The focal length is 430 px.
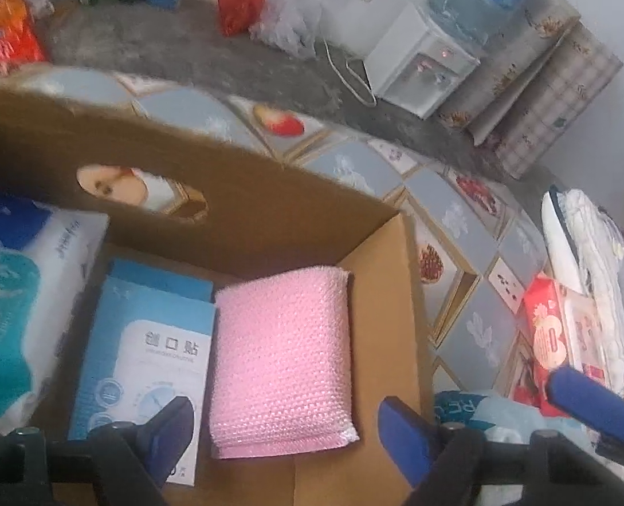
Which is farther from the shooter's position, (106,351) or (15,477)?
(106,351)

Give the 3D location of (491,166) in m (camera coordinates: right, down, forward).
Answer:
(0.756, -0.379, 1.674)

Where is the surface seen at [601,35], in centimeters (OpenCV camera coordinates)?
(121.1, -95.1, 131.4)

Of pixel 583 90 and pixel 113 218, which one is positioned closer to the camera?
pixel 113 218

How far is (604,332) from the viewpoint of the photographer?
1.416 ft

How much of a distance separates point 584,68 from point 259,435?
1812 millimetres

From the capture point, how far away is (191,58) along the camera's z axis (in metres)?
1.229

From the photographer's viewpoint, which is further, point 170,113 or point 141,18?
point 141,18

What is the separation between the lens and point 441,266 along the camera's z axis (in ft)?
1.408

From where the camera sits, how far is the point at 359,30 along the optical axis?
152.7 centimetres

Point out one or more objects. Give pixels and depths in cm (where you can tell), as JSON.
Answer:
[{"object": "red-and-white packet", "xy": [556, 338], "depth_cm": 40.3}, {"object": "white water dispenser", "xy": [426, 58]}, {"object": "flat light-blue paper carton", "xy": [145, 362], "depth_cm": 20.5}]

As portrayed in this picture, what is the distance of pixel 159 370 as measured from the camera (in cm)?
20.6

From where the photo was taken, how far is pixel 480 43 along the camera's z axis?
1.331 m

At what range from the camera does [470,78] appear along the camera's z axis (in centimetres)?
149.6

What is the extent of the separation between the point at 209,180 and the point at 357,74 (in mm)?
1523

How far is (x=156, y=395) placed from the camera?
19.9 centimetres

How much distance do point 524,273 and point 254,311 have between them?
42.0cm

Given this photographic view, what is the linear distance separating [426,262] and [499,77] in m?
1.387
